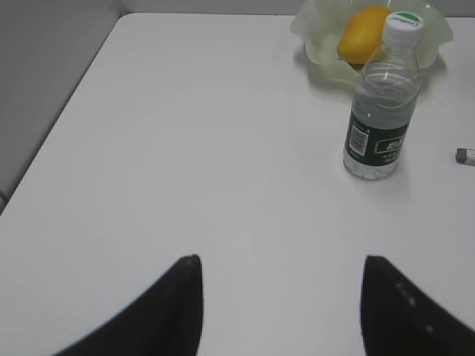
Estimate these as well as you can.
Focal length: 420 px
gripper advance to level with the bottle: 27.3 centimeters.
the bottle side-to-side offset: Right by 9.8 centimeters.
